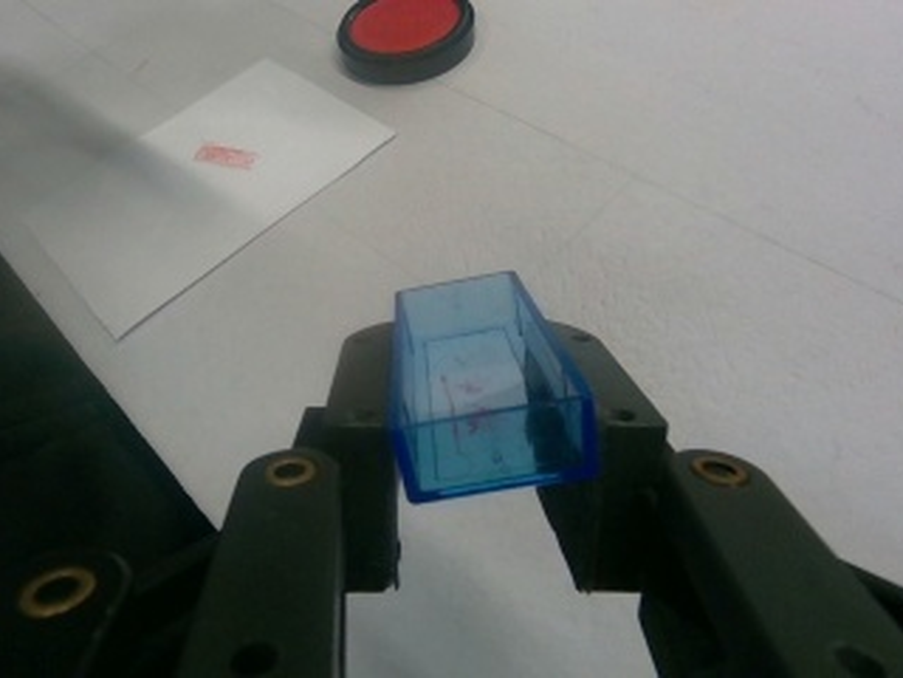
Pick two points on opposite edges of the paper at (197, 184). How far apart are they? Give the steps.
Physical size ~ 14.6 cm
Edge pixels: (67, 280), (323, 93)
Apparent size = sqrt((323 - 67)**2 + (280 - 93)**2) = 317 px
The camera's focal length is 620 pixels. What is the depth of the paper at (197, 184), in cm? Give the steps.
Distance from the camera = focal length * physical size / apparent size = 620 * 14.6 / 317 = 28.6 cm
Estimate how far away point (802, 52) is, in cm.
26.7
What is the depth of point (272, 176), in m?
0.274
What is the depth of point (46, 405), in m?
0.235
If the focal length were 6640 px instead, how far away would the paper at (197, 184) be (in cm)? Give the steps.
Distance from the camera = focal length * physical size / apparent size = 6640 * 14.6 / 317 = 305.8 cm
